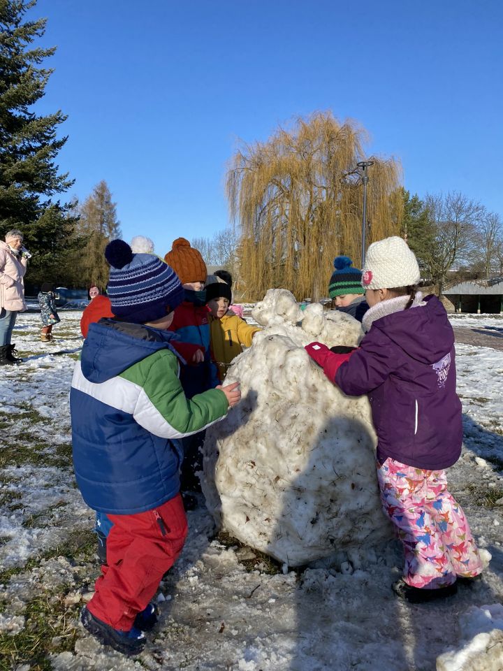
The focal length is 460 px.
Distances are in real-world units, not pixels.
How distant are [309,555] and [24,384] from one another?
4.97 meters

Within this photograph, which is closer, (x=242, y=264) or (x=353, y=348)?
(x=353, y=348)

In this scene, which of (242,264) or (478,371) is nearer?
(478,371)

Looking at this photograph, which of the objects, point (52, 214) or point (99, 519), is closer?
point (99, 519)

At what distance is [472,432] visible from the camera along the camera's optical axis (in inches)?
167

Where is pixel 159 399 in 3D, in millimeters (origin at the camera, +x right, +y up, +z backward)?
(-350, -243, -1753)

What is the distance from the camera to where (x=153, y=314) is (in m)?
1.97

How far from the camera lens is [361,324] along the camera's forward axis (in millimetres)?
2490

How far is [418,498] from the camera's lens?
207 cm

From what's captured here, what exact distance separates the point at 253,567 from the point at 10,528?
139cm

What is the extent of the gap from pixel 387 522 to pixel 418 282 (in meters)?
1.18

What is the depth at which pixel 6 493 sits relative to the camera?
2998mm

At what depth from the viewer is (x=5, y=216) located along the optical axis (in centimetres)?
2098

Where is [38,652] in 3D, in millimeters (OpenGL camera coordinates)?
(-812, -1205, -1750)

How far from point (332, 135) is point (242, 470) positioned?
18.5m

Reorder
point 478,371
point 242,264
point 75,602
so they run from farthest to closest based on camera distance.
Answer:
1. point 242,264
2. point 478,371
3. point 75,602

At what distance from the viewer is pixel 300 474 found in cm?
209

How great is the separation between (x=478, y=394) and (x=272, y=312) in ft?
13.4

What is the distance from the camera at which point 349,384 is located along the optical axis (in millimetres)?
2053

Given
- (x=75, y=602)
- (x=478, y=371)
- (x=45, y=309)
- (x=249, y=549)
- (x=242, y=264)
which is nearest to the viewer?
(x=75, y=602)

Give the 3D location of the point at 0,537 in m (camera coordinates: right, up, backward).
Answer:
(-1.36, -1.09, -2.49)

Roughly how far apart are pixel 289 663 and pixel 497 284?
1606 inches

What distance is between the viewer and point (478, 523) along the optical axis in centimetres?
264
